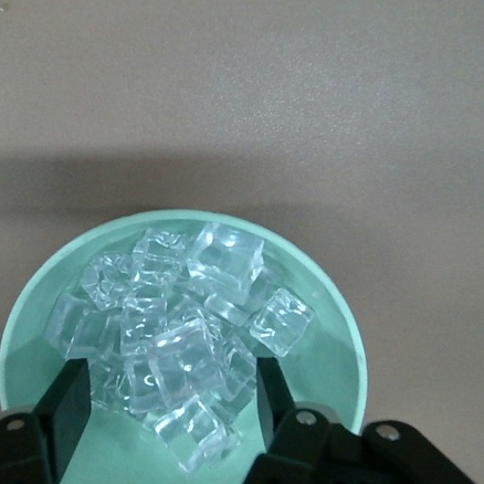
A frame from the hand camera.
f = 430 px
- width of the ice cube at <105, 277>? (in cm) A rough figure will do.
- Approximately 2 cm
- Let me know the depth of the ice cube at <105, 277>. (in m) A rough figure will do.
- Approximately 0.18 m
